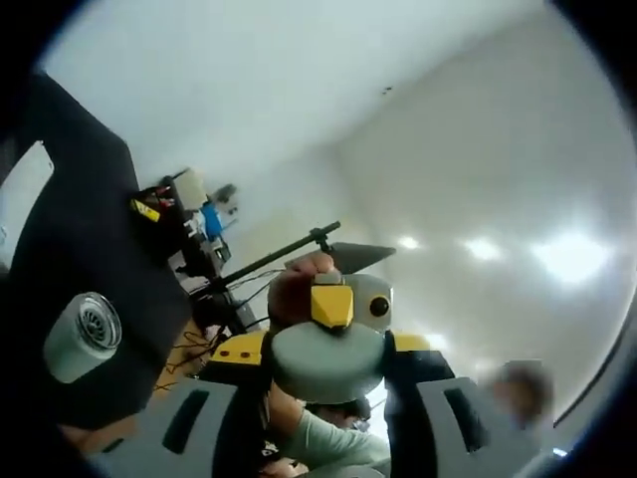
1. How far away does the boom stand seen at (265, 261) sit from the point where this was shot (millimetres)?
Approx. 914mm.
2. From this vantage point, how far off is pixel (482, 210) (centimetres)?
Approx. 130.7cm.
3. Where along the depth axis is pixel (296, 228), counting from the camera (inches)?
Approx. 98.2in.
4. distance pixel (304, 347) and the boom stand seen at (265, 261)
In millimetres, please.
Approx. 858mm.
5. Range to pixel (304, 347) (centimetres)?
Approx. 9.4cm.
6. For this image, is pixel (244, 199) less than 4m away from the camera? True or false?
True.
